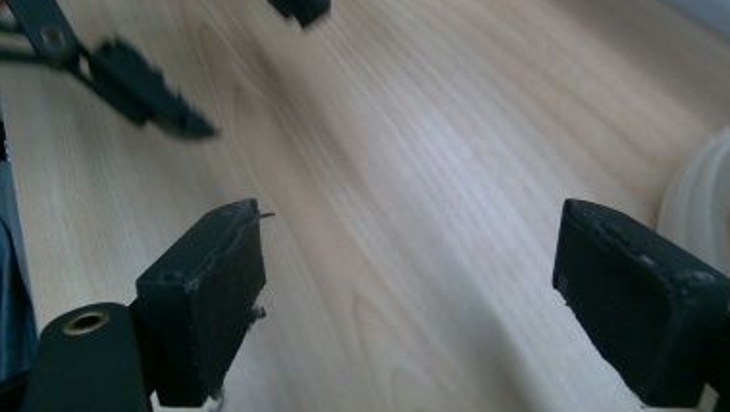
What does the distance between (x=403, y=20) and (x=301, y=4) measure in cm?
8.0

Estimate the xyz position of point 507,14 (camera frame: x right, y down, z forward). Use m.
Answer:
(0.071, -0.096, 0.205)

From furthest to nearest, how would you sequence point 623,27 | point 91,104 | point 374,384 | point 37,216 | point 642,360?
point 91,104 > point 37,216 > point 623,27 > point 374,384 > point 642,360

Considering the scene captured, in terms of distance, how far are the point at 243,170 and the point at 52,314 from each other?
106 mm

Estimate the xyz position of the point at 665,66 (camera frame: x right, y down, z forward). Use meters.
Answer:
(0.131, -0.061, 0.177)

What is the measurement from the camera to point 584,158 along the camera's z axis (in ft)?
0.553

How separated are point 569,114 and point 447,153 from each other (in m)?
0.055

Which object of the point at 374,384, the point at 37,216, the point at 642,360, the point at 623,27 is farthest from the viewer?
the point at 37,216

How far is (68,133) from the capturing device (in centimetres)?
23.3

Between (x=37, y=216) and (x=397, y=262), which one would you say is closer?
(x=397, y=262)

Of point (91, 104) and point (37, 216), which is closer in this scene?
point (37, 216)

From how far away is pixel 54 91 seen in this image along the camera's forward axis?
24.9 cm

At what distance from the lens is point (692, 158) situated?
146mm

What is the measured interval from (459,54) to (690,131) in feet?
0.337

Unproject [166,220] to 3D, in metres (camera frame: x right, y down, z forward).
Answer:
(-0.093, 0.007, 0.198)

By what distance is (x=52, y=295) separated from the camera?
194mm

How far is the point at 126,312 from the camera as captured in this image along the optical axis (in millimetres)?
68

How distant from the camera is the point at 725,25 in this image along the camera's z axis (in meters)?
0.177

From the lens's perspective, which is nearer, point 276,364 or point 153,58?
point 276,364

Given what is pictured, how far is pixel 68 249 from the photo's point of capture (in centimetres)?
20.3

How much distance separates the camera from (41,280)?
19.9 cm

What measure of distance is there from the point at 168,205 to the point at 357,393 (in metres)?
0.124

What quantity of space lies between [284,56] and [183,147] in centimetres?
7.0
